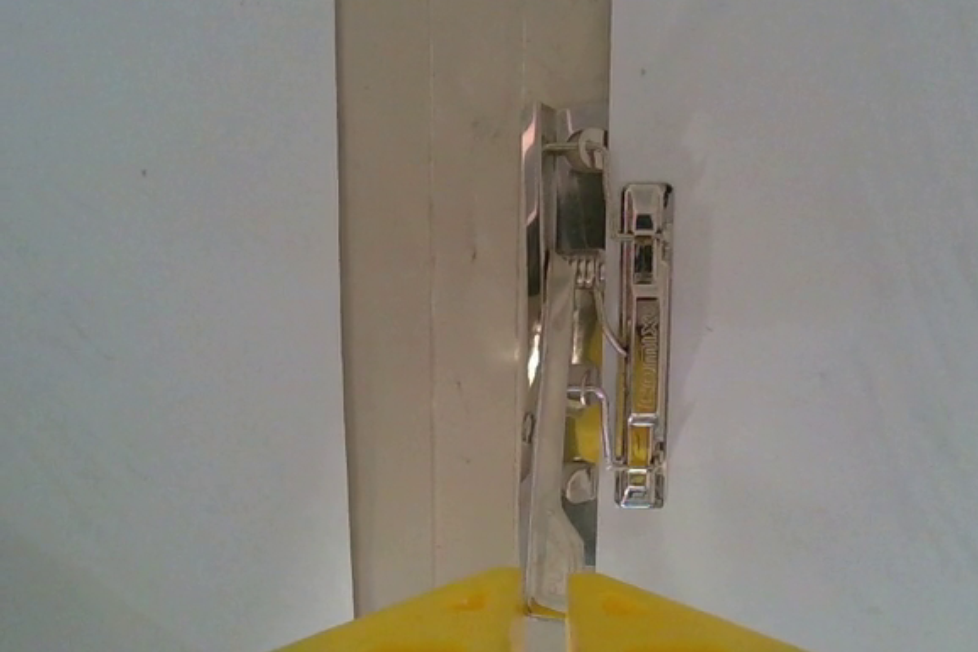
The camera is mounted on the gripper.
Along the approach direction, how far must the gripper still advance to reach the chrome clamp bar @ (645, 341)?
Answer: 2.4 in.
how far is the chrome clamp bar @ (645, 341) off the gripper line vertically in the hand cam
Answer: Up: 0.5 in.
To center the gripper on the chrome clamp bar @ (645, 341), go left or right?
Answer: Right.
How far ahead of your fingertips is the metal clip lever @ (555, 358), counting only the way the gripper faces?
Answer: 2.4 in.
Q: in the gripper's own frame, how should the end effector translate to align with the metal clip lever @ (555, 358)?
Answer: Right: 0.1 in, up: 0.4 in.
